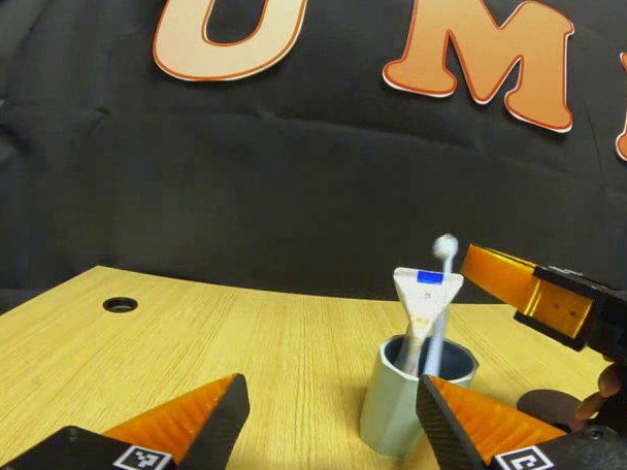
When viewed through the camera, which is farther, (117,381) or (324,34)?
(324,34)

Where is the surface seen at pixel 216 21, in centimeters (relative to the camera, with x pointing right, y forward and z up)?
(-17.2, 43.7, 41.8)

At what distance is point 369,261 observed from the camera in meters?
0.548

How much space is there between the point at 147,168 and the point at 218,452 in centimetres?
53.9

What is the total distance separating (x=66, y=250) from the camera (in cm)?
53.0

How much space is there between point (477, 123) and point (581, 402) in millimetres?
493

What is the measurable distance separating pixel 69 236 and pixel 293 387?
1.780 feet

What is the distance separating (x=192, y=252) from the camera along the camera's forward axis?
560 millimetres

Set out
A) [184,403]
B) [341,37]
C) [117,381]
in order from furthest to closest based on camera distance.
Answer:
[341,37] → [117,381] → [184,403]

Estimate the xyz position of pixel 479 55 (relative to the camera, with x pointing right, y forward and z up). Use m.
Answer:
(0.267, 0.415, 0.337)

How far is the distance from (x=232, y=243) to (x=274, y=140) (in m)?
0.208

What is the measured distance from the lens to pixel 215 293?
540 mm

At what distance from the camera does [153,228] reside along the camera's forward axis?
54.7cm

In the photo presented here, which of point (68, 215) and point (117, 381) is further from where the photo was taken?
point (68, 215)

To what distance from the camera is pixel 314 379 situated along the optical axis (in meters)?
0.337

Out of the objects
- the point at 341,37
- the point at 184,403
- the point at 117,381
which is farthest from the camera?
the point at 341,37

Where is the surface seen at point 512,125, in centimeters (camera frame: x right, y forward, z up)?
(33.2, 45.5, 21.2)

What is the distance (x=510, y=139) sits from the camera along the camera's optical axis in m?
0.464

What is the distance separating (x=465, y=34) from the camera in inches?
15.96

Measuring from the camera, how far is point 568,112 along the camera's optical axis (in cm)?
43.2

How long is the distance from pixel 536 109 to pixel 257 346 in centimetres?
61.5

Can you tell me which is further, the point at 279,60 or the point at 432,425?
the point at 279,60

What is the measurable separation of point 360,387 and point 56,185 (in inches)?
25.86
